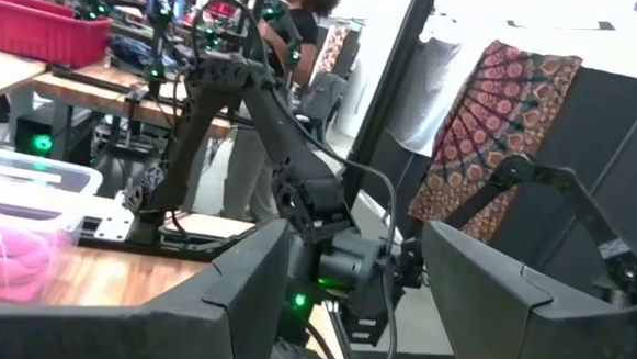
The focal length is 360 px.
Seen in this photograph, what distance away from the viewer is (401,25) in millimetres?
631

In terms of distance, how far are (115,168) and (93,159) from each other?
18.8 cm

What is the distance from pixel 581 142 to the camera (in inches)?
82.94

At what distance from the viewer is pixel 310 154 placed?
442 mm

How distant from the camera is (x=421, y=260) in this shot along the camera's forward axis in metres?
0.842

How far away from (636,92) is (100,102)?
276.3 centimetres

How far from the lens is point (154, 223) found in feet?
2.254

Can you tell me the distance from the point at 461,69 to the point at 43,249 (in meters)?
3.034

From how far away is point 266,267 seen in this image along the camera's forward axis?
0.257ft

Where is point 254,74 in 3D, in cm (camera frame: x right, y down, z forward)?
(-8.4, -14.0, 47.4)

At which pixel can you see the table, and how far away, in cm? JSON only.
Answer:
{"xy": [98, 93], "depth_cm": 152.7}

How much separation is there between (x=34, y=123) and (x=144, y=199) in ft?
5.866

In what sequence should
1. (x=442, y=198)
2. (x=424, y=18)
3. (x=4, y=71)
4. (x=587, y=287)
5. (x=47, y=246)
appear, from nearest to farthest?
(x=47, y=246)
(x=424, y=18)
(x=4, y=71)
(x=587, y=287)
(x=442, y=198)

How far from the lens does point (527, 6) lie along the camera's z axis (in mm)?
3092

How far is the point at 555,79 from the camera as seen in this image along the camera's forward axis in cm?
220.0

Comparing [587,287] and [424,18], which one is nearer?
[424,18]

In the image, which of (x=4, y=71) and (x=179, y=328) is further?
(x=4, y=71)

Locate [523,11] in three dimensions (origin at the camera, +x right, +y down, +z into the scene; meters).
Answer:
(1.861, -1.521, 3.125)
